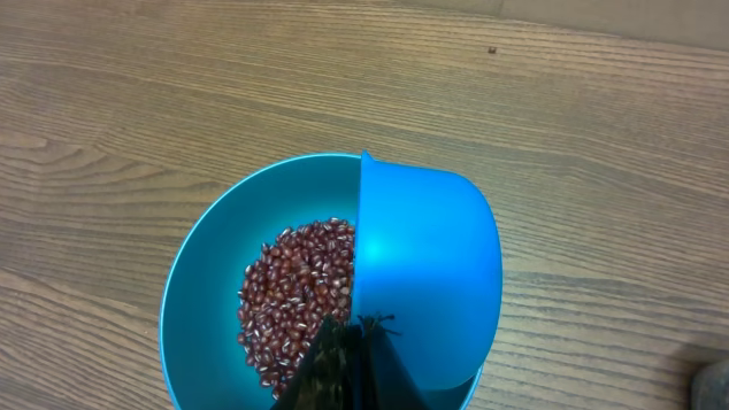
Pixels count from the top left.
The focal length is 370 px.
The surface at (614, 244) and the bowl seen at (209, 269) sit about 11.7 in from each other.
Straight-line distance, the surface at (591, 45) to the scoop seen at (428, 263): 14.9 in.
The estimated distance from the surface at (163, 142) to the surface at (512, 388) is 14.1 in.
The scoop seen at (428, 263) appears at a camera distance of 4.1 in.
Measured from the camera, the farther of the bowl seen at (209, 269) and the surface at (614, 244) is the surface at (614, 244).
